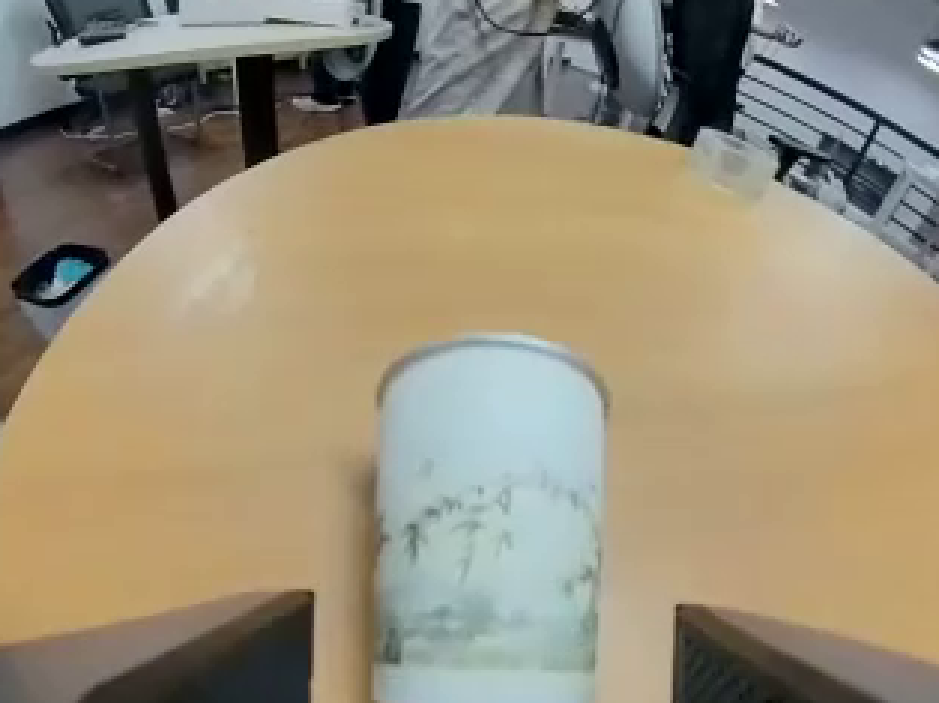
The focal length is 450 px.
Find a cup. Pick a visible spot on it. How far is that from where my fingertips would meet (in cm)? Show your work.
Where the fingertips would meet: at (471, 598), depth ≈ 10.7 cm
Cup: at (485, 525), depth ≈ 10.1 cm
Ahead = object depth − fingertip depth = 10.1 − 10.7 = -0.6 cm
Right of the fingertips ≈ 0.4 cm
Down from the fingertips ≈ -2.1 cm
Straight-line distance = √(ahead² + right² + down²) = √((-0.6)² + 0.4² + (-2.1)²) = 2.2 cm
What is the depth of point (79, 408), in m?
0.153
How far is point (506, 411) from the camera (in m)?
0.111
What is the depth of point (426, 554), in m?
0.102
